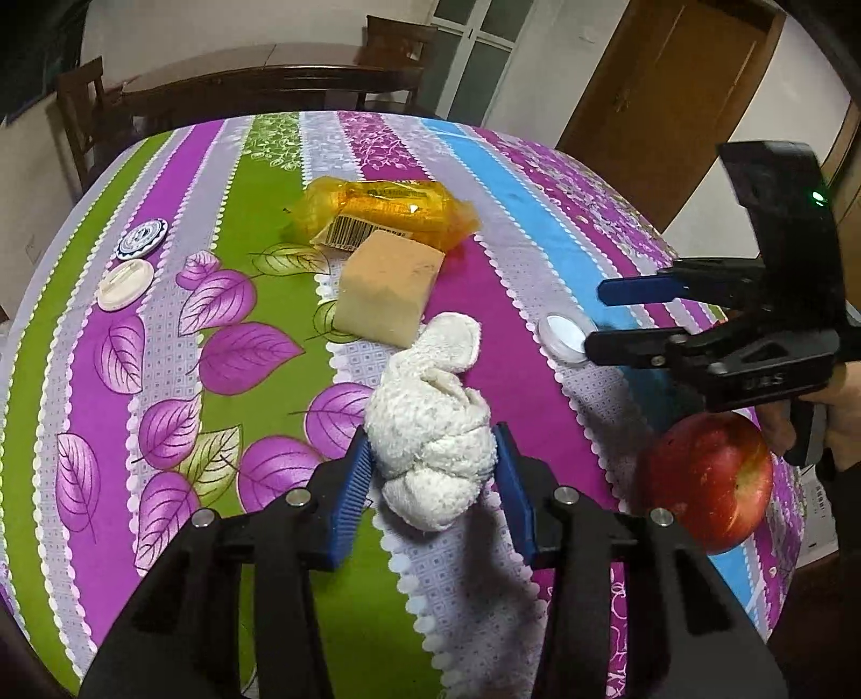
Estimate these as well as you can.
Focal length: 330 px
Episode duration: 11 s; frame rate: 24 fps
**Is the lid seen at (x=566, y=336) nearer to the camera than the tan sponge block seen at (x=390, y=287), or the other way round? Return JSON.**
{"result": "tan sponge block"}

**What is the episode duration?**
11 s

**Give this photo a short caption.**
Two grippers at a colorful table

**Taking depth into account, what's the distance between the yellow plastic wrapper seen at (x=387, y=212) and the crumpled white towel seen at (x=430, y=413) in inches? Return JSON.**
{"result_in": 4.6}

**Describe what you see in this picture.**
A gripper holds a knotted white cloth over a table with a colorful striped cover, with a tan block, a yellow package, small round objects and a red apple nearby, while a second gripper is held at the right.

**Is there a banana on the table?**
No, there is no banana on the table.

